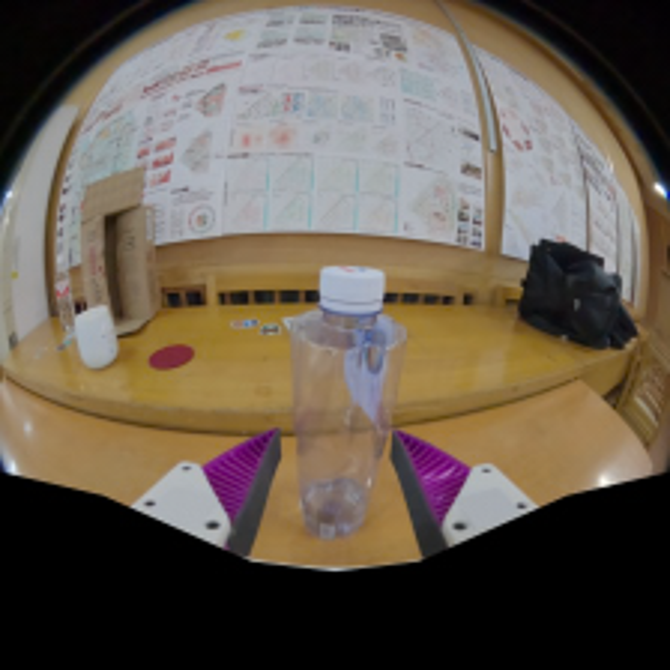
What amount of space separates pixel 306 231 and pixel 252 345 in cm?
37.9

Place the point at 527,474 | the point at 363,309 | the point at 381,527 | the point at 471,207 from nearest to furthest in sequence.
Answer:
1. the point at 363,309
2. the point at 381,527
3. the point at 527,474
4. the point at 471,207

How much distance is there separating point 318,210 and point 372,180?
179 millimetres

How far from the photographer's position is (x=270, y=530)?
19.2cm

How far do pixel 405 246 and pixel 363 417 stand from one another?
28.08 inches

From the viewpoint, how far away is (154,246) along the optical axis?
55.7 centimetres

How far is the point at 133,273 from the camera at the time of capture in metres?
0.498

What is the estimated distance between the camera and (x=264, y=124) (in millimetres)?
536

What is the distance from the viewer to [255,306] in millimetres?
676

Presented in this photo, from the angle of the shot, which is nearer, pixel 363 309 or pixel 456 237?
pixel 363 309

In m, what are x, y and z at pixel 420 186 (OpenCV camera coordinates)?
(0.254, -0.441, 0.666)

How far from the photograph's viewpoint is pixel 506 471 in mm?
245

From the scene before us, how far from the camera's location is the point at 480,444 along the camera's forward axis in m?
0.300

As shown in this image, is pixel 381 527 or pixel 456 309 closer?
pixel 381 527

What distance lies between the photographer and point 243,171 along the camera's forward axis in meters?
0.586

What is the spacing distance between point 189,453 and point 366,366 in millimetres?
281

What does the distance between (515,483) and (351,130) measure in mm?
866

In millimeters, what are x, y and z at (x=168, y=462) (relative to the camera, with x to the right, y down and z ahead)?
(-206, 159, 244)

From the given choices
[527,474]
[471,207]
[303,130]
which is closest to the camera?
[527,474]

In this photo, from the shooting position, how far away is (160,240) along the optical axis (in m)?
0.607

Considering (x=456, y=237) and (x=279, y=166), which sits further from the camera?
(x=456, y=237)

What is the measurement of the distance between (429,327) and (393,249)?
0.946 feet

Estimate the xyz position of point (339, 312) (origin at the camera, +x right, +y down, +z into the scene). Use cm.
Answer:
(0.2, -1.0, 12.0)
